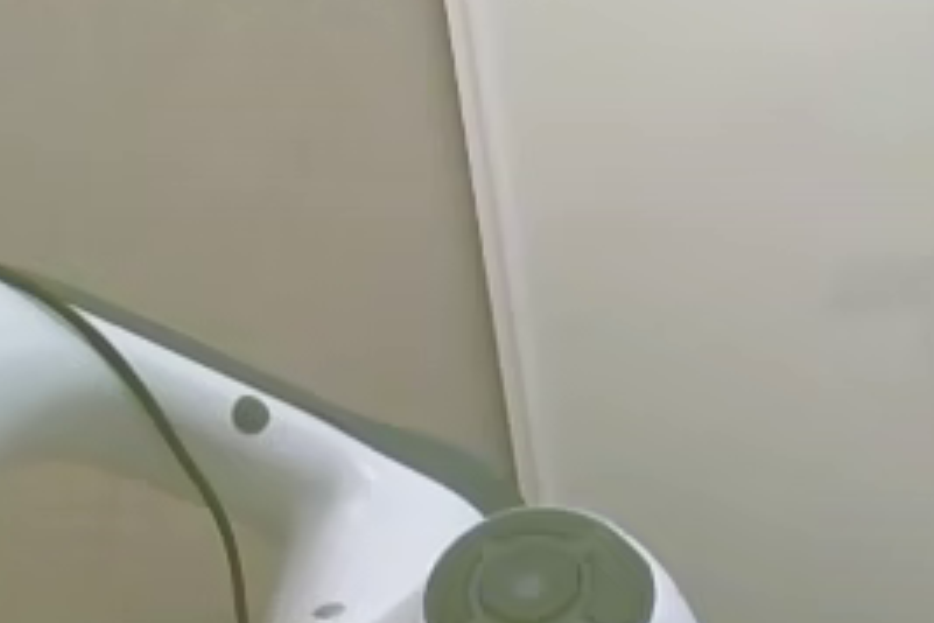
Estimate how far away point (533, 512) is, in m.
0.445
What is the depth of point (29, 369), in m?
0.427
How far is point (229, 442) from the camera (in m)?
0.495
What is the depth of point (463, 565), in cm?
43.2
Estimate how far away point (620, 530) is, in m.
0.440
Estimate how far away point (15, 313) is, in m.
0.434
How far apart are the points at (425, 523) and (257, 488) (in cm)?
6.5
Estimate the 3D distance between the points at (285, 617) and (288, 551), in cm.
3.8
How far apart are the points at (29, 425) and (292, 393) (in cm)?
10.5
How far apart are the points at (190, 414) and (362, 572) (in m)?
0.082
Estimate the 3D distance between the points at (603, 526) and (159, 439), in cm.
16.8
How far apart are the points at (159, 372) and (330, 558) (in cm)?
9.0
